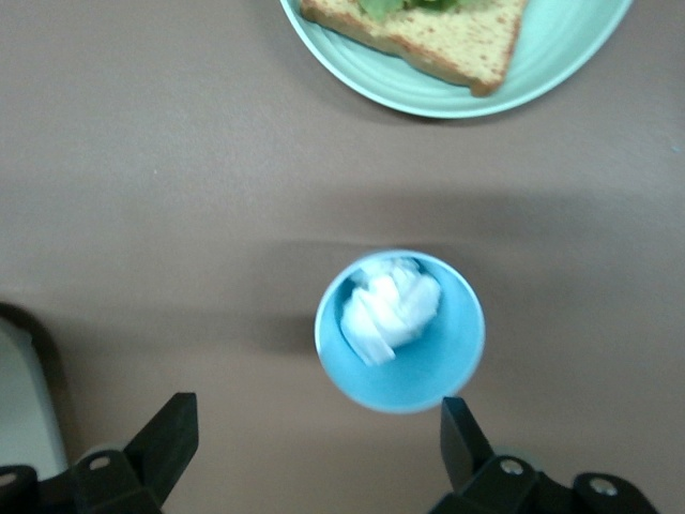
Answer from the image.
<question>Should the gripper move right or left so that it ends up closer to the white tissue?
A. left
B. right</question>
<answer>B</answer>
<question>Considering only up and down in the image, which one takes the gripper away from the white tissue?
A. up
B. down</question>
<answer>B</answer>
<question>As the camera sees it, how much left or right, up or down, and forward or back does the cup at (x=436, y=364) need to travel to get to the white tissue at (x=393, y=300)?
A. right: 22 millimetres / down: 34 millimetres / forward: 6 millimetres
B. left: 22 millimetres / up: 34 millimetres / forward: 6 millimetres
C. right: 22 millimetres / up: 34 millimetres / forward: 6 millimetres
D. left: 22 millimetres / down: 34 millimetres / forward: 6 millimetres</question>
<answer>B</answer>
